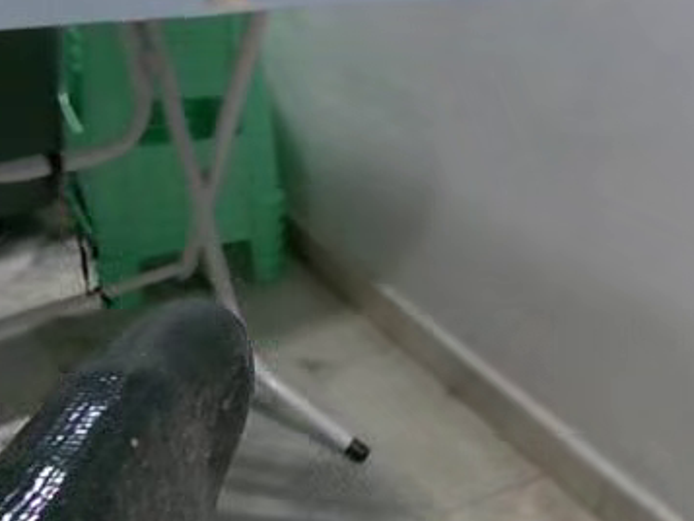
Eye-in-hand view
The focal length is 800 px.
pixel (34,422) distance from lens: 7.2 centimetres
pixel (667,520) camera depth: 100.2 centimetres
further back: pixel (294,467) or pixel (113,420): pixel (294,467)
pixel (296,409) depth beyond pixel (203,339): 104.8 centimetres
